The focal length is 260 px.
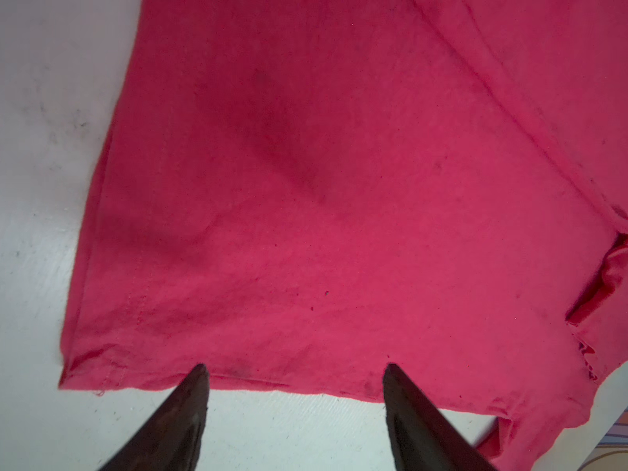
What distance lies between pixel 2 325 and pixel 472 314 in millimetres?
293

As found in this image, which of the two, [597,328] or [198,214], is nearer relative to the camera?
[198,214]

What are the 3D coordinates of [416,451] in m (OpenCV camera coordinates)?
(0.028, 0.056, 0.076)

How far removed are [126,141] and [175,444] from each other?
97mm

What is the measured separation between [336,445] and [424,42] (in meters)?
0.264

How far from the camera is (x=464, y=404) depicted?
28.0 cm

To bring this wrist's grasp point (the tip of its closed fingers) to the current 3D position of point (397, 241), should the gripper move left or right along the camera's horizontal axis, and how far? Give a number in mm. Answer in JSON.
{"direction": "right", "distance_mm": 59}

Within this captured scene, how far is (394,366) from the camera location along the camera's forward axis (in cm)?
9.4

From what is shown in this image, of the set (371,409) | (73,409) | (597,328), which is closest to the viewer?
(73,409)

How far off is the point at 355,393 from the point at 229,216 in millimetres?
160

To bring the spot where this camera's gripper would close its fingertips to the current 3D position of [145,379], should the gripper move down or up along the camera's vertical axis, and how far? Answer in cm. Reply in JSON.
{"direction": "down", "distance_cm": 1.9}

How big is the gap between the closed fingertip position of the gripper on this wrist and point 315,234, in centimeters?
7.1

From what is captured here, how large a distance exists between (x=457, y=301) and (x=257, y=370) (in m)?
0.161

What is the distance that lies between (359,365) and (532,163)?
18.3 centimetres

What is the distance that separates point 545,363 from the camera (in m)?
0.327

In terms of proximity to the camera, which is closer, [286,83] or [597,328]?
[286,83]

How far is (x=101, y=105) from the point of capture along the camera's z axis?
0.090m

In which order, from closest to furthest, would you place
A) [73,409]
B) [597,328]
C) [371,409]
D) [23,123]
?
[23,123] → [73,409] → [371,409] → [597,328]

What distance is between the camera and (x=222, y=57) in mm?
99

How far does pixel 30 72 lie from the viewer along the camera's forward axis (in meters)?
0.080

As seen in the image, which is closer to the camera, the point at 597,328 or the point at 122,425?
the point at 122,425

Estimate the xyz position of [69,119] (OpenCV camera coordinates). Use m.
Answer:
(-0.088, -0.039, 0.088)

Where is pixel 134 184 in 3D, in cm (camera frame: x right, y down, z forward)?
(-7.4, -2.0, 10.2)

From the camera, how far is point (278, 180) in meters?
0.125

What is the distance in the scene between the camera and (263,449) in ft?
0.609

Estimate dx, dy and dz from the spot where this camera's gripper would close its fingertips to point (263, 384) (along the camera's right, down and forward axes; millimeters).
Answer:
(-24, 36, 67)

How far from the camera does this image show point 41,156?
88 mm
